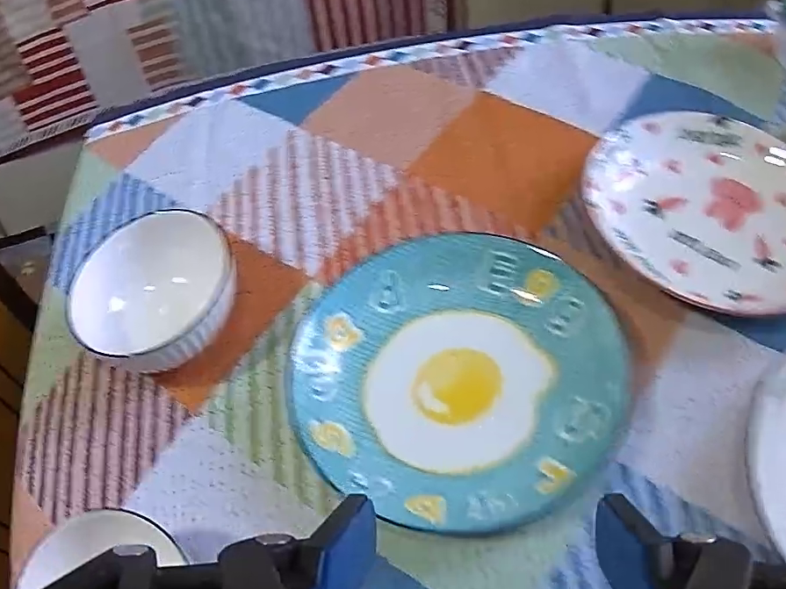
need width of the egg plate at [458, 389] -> For the egg plate at [458, 389], the width is 19.6 cm.
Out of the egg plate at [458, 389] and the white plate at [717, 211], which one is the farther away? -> Between the egg plate at [458, 389] and the white plate at [717, 211], the more distant from the lens is the white plate.
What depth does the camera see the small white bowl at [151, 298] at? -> The image puts the small white bowl at [151, 298] at a depth of 41.2 cm.
